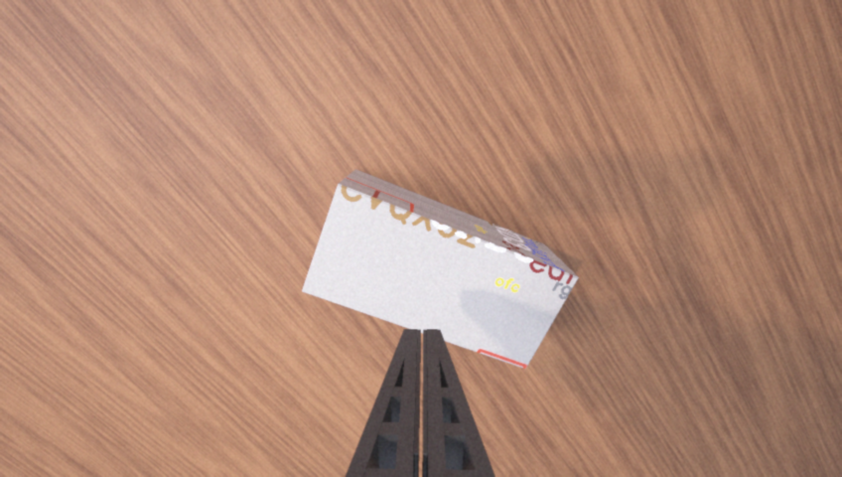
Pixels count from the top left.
State whether the spot at (336, 335) appears left or right of the gripper.
left
Camera view: the spot at (819, 257) left or right of the gripper?
right
Say how far the tool tip is from the box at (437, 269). In inches, please. Number only.
2.1
In the wrist image, what vertical offset does the spot at (419, 136) have from the end effector's pointing axis? In inches, please.
up 2.1
If the hand keeps moving straight where it points, how far until the fingertips are level with the spot at (336, 335)? In inches, please. Number only.
3.8
gripper pushed 2 inches where it points... still short of the spot at (419, 136)? Return a boolean.
True
I need the approach-axis distance from the fingertips to the spot at (819, 257). In inches, please. Number only.
4.1
